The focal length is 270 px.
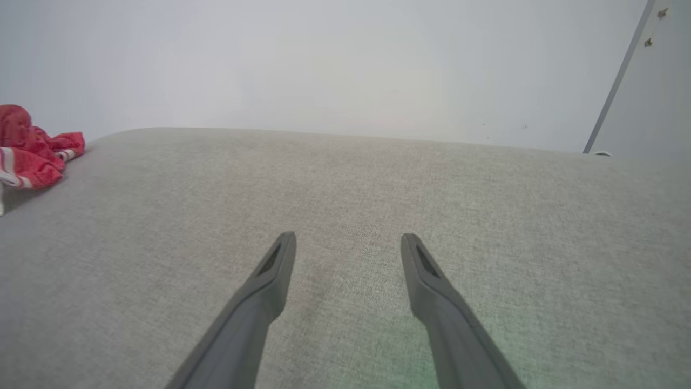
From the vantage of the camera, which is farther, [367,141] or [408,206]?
[367,141]

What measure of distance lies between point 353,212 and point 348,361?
100 millimetres

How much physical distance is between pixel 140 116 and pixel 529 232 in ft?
3.17

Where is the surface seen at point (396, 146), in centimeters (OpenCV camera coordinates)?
(5.6, -7.6, 29.7)

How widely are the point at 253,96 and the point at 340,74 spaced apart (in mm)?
215

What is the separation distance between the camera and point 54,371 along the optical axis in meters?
0.12

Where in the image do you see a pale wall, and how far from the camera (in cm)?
(345, 65), 48.5 cm

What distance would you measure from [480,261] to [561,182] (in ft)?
0.40

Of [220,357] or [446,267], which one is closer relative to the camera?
[220,357]

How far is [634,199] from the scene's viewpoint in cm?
17.9

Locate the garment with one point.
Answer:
(32, 145)

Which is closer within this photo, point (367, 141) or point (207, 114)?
point (367, 141)

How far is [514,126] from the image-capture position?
449mm

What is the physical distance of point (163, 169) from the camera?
27.9 centimetres

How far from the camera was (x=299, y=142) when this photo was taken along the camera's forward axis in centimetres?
32.3

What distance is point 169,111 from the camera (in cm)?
70.3

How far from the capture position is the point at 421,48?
429mm

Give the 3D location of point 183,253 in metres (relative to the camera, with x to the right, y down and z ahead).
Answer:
(-0.105, 0.025, 0.172)

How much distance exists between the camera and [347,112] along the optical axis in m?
0.54
